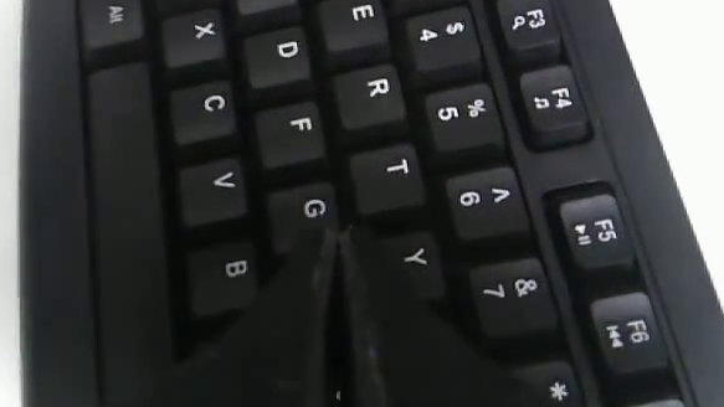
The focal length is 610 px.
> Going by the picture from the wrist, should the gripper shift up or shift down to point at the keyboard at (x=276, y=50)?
Up.
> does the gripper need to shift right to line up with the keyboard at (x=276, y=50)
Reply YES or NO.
NO.
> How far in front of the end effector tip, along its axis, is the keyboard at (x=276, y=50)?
3.8 cm.
